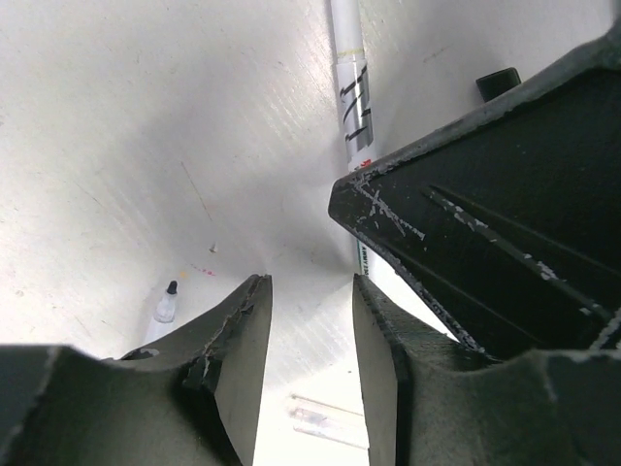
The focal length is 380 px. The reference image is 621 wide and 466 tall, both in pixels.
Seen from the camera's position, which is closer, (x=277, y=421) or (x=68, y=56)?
(x=68, y=56)

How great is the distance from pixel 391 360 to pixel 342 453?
0.153 metres

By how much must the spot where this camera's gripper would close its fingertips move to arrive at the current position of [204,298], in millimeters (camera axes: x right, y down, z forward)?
(-44, 7, 7)

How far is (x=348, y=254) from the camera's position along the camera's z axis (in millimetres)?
154

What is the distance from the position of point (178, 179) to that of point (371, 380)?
0.307 feet

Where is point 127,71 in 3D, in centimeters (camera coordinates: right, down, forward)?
(-5.9, -5.3, 12.1)

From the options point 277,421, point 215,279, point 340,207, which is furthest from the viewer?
point 277,421

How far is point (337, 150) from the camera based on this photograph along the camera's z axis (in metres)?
0.137

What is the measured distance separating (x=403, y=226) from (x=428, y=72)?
0.062 m

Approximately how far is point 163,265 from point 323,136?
79 millimetres

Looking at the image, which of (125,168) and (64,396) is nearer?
(64,396)

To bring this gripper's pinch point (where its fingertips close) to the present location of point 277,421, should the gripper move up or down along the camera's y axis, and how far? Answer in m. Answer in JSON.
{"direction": "down", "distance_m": 0.073}

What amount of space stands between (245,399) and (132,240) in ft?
0.259

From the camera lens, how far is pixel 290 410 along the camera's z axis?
0.607 feet

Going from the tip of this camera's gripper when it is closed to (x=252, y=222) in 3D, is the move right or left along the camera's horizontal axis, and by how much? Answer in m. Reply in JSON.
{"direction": "left", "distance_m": 0.022}

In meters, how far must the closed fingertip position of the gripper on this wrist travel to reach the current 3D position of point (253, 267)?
0.024

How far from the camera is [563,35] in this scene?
12.8 centimetres

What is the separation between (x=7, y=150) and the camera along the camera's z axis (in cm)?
12.7

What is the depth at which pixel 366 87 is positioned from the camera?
5.06 inches

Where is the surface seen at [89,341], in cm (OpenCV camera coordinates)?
(-9.4, 4.4, 15.9)

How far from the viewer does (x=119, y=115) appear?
0.413 feet

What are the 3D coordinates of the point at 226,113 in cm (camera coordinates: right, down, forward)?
(-2.9, -4.2, 12.9)

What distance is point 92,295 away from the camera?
0.151 meters

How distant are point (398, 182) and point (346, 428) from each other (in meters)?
0.146

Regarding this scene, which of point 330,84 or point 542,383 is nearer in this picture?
point 542,383

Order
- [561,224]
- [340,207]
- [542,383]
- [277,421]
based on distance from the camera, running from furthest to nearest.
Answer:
[277,421] > [340,207] > [561,224] > [542,383]

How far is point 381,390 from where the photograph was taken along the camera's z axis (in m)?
0.090
